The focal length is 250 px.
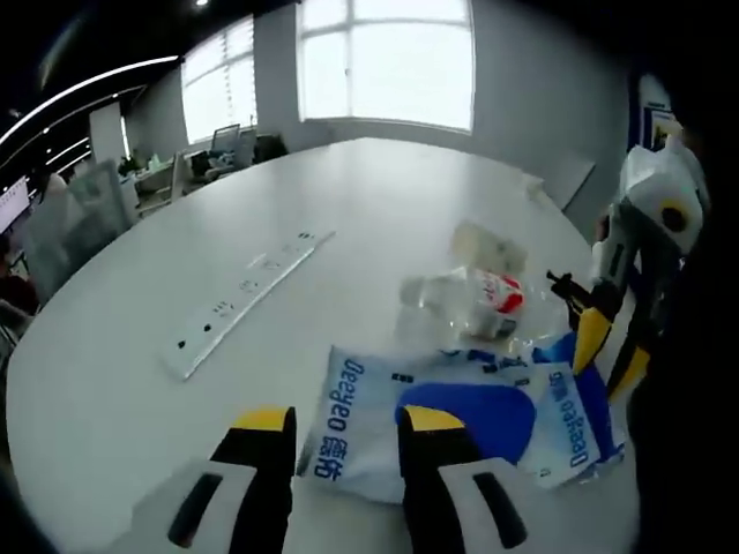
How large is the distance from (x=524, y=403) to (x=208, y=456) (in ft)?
0.838

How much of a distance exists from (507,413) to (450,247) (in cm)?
22.8

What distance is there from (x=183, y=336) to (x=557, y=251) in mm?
563

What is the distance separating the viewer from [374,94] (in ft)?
5.487

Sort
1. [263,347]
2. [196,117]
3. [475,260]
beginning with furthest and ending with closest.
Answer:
[196,117] → [475,260] → [263,347]

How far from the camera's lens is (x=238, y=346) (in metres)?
0.215

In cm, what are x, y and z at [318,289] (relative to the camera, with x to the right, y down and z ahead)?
(-4.7, -0.2, 26.8)

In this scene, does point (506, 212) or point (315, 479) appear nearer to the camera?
point (315, 479)

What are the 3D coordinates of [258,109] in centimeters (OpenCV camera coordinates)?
(-117.5, -207.8, 204.4)

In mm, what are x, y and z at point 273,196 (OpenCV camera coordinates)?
(-196, -210, 495)

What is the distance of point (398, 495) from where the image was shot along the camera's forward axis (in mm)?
117

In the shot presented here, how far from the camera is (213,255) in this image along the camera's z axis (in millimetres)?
337

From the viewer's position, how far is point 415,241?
0.330 meters

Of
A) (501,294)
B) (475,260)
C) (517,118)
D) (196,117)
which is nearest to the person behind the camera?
(501,294)

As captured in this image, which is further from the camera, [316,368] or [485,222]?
[485,222]

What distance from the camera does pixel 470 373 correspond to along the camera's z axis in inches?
7.07

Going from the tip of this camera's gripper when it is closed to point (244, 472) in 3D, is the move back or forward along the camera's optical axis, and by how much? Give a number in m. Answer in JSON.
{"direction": "back", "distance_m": 0.071}

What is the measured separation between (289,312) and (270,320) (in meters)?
0.021

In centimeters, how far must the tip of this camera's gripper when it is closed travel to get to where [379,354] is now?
8.4

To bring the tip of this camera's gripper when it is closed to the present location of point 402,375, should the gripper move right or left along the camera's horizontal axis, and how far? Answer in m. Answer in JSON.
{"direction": "right", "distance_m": 0.035}

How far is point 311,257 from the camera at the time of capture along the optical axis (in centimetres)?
31.3

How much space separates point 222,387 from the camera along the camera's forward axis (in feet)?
0.598

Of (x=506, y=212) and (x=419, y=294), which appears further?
(x=506, y=212)

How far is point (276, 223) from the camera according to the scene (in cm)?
39.4

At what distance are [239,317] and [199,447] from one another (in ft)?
0.470

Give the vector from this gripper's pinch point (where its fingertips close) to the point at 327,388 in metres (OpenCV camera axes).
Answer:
(-0.023, 0.024, 0.052)

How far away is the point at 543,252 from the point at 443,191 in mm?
257
